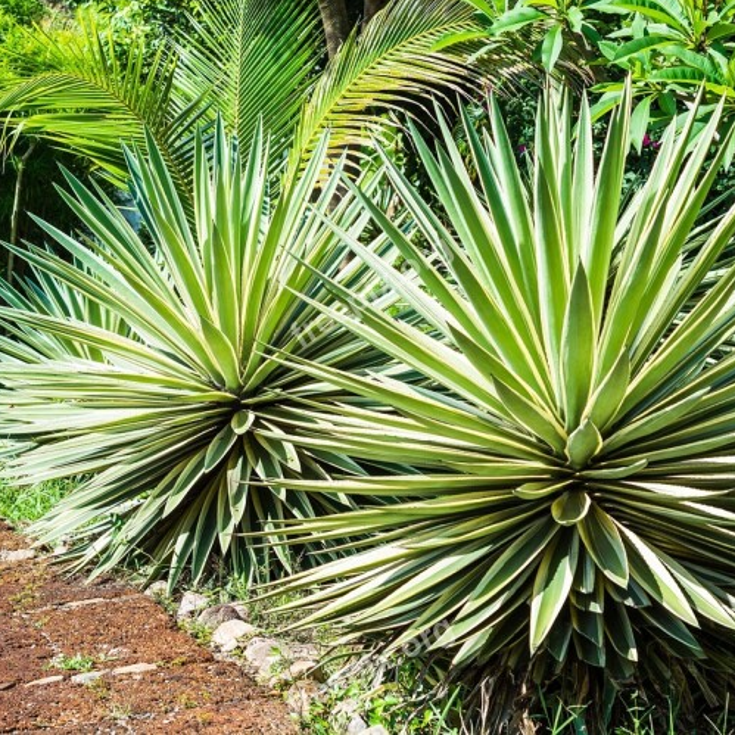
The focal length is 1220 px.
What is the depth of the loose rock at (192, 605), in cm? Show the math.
Edge pixels: (178, 605), (208, 605)
Real size ~ 10.9 cm
Size in the image = 208 - 178 = 30 px
Depth = focal length * real size / size in the image = 1220 * 10.9 / 30 = 443.3 cm
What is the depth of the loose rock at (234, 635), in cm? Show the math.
Edge pixels: (214, 646), (249, 623)
Real size ~ 13.9 cm
Size in the image = sqrt((249 - 214)**2 + (646 - 623)**2) = 42 px
Depth = focal length * real size / size in the image = 1220 * 13.9 / 42 = 403.8 cm
